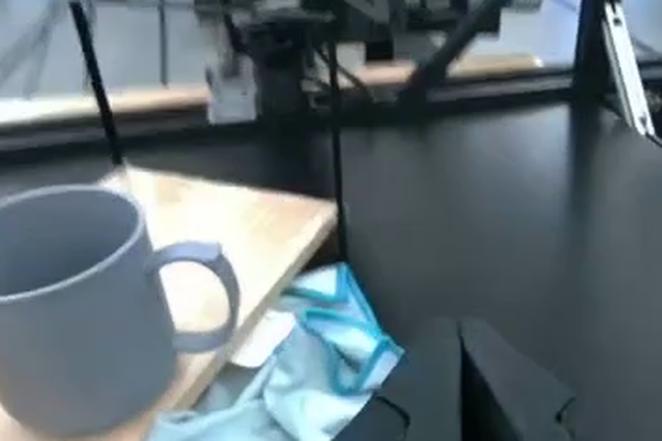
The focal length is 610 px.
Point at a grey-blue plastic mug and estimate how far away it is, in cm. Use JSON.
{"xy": [42, 268], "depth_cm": 28.8}
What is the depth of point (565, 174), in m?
0.571
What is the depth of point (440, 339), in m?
0.096
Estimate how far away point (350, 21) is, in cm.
39.9
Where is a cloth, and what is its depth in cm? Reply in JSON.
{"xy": [273, 410], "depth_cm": 31.5}
